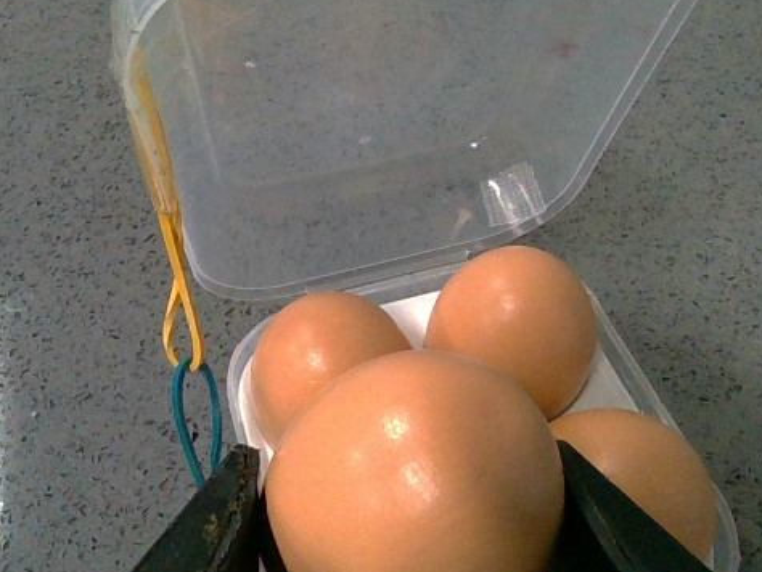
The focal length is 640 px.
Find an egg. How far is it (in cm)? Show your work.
Position in the image: (516, 309)
Edges: (451, 278), (592, 361)
Size in pixels = √((592 - 451)² + (361 - 278)²) = 164 px
Physical size ≈ 4.0 cm
Depth = focal length · physical size / size in pixels = 640 · 4.0 / 164 = 15.6 cm
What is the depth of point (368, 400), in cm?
8.2
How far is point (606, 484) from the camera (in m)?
0.086
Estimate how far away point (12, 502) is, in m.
0.186
